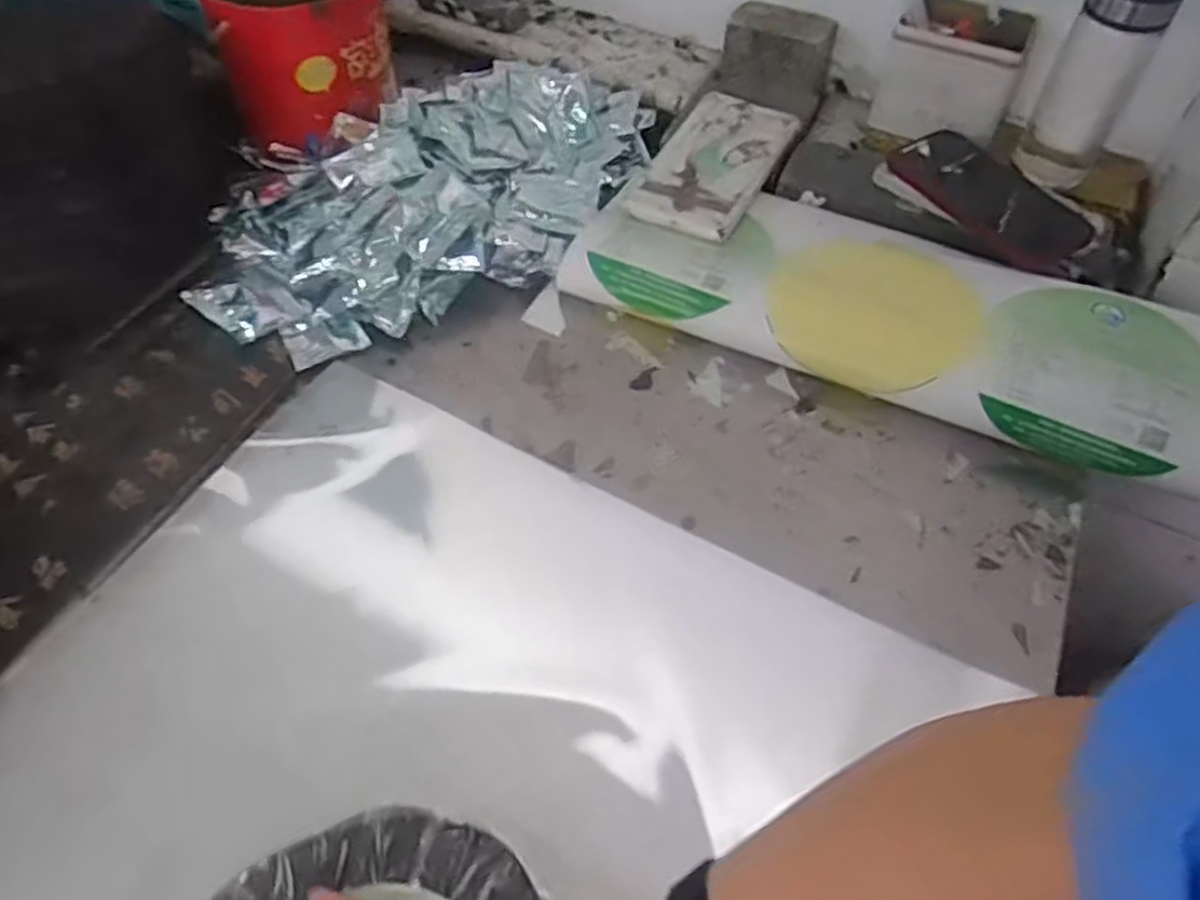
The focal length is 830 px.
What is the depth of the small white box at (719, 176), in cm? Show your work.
Edges: (752, 102), (664, 226)
Physical size: about 14.3 cm
Size in pixels = sqrt((752 - 664)^2 + (226 - 102)^2) = 152 px
Distance from the camera = focal length * physical size / size in pixels = 830 * 14.3 / 152 = 78.1 cm
